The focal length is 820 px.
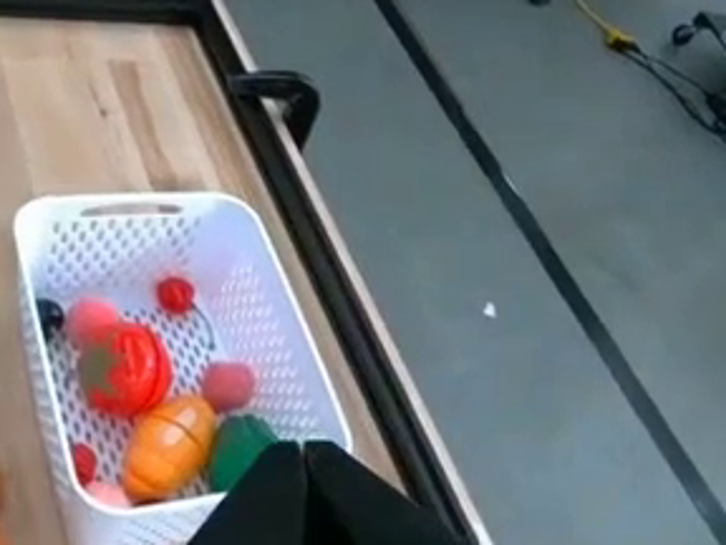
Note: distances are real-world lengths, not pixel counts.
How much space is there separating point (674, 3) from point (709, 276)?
1.66 meters

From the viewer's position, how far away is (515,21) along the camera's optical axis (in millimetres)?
3059

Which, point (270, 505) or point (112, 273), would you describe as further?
point (112, 273)

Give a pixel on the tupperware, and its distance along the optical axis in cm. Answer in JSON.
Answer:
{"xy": [263, 326], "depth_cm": 48.7}

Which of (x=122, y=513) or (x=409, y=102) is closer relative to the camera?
(x=122, y=513)

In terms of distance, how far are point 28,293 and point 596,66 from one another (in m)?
2.93

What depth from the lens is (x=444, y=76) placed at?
2.62 metres

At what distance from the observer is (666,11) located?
142.96 inches

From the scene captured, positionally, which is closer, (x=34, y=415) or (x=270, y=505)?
(x=270, y=505)

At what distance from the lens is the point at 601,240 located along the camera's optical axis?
2396mm

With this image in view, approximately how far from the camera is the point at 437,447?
0.54 m

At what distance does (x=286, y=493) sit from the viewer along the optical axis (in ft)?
0.28

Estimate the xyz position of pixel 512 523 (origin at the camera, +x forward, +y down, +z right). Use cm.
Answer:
(164.2, 49.3, 28.8)

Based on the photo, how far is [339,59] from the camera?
244.7cm

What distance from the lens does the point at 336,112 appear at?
2274 millimetres

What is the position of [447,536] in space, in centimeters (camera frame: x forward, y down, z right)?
(7.8, 2.5, 0.8)

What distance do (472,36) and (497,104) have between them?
0.35m

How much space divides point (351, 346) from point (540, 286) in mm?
1651
